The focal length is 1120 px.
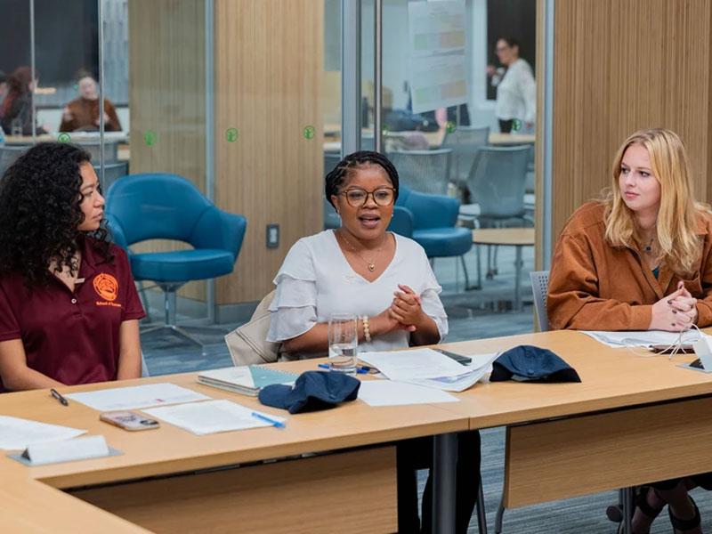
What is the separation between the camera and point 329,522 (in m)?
2.43

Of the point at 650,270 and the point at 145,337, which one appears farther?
the point at 145,337

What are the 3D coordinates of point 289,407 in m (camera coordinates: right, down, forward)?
(-0.15, 0.32, 2.58)

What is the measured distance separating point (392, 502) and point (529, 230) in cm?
457

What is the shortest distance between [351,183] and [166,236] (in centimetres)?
270

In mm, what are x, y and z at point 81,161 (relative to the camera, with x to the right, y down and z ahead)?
(-804, -309, 3287)

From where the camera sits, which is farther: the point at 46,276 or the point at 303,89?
the point at 303,89

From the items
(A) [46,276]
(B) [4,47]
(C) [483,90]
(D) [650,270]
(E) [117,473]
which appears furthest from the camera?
(C) [483,90]

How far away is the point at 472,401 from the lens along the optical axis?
2.69m

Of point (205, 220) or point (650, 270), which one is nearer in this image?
point (650, 270)

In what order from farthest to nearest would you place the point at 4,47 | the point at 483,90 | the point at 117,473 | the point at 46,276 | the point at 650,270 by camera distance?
the point at 483,90, the point at 4,47, the point at 650,270, the point at 46,276, the point at 117,473

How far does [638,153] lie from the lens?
3.79 metres

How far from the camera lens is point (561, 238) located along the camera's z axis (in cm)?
385

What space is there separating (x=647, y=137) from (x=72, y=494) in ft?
7.89

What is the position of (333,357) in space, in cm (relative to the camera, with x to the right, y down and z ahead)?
(-6, 24, 300)

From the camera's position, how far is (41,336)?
124 inches

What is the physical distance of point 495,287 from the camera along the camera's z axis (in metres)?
7.25

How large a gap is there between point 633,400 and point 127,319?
4.86 feet

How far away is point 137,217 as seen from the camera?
593cm

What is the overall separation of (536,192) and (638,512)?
3116 mm

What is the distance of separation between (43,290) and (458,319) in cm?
421

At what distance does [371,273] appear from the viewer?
3582mm

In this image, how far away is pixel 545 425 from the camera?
2705 mm
